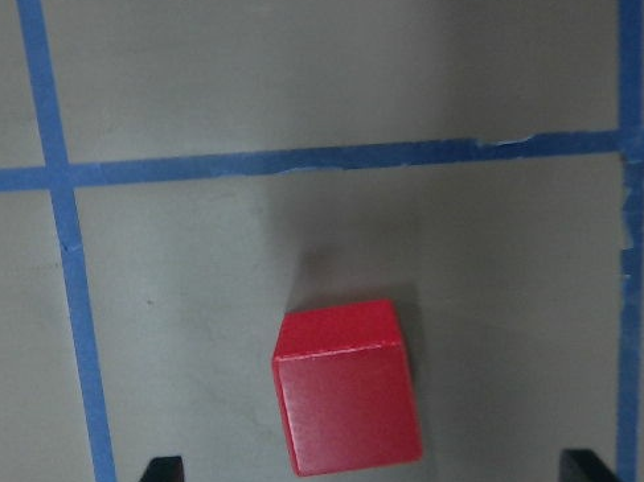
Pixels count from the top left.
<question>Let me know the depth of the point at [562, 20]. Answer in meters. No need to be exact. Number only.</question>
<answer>0.24</answer>
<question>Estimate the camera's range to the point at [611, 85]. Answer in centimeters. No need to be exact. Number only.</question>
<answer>24</answer>
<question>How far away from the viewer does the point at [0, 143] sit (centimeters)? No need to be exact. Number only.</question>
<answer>26</answer>
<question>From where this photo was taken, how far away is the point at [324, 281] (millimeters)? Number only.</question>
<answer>264</answer>
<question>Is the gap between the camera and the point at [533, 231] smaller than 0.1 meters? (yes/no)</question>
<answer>no</answer>
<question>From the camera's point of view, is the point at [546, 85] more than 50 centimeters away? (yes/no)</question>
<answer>no</answer>
